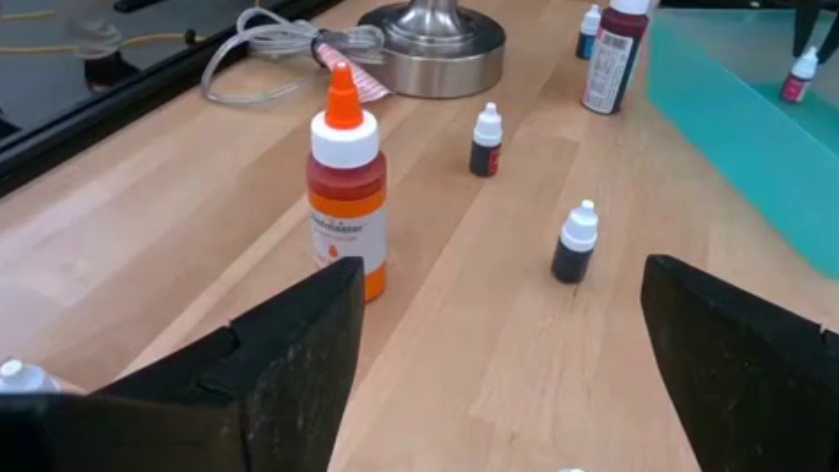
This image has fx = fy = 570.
Prompt: Suppose a hand passes sideways just in front of the lens, blocking the tiny bottle @ <490, 122> earlier than the orange-topped bottle @ <348, 167>. From which side, left or right, did it enter?
1: left 2: right
Response: 2

Prompt: Would pushing the pink-topped bottle @ <622, 27> to the left, as seen from the camera, move it toward the tiny bottle @ <490, 122>?
1: yes 2: no
Response: 1

Prompt: Does the orange-topped bottle @ <348, 167> fall short of being as far from the camera as the pink-topped bottle @ <622, 27>?
1: yes 2: no
Response: 1

Prompt: If the camera rolled a half turn around its lens axis, which side of the image would the pink-topped bottle @ <622, 27> be on, left or right?
1: right 2: left
Response: 2

